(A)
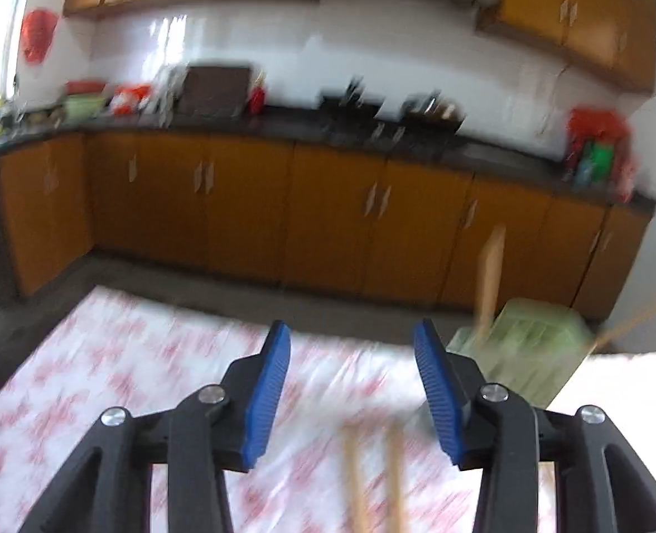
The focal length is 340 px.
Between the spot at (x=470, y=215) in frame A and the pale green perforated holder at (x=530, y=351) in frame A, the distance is 4.1 ft.
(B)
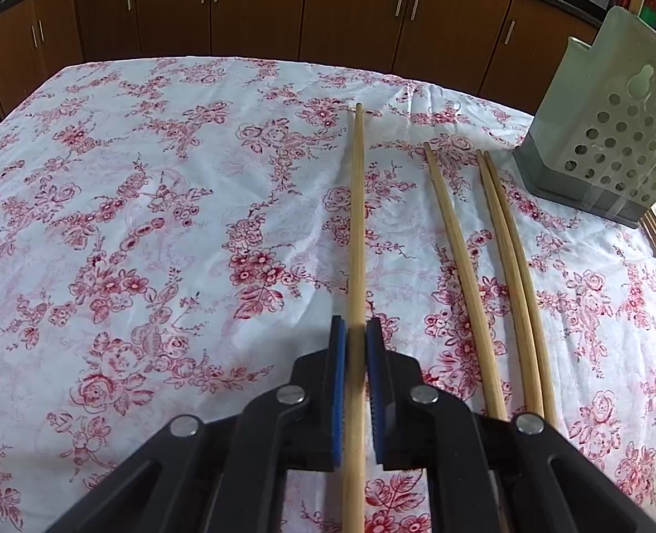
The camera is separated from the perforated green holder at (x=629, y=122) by 0.4 ft.
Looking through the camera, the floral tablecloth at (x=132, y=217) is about 0.5 ft away.
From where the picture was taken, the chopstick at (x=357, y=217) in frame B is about 0.5 ft away.
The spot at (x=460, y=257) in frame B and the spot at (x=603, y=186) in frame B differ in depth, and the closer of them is the spot at (x=460, y=257) in frame B.
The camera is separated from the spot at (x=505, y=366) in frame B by 0.4 ft.
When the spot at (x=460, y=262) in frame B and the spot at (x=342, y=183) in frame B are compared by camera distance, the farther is the spot at (x=342, y=183) in frame B.
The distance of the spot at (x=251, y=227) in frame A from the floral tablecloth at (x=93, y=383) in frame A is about 4.1 ft.
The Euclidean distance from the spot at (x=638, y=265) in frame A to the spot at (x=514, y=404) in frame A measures 6.9 ft.
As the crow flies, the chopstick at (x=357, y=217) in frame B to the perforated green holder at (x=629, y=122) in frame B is 0.6 ft.
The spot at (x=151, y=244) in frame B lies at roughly 0.5 ft from the camera.
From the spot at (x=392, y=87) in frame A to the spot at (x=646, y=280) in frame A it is 5.9 ft.
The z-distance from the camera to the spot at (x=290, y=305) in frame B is 0.5 ft.
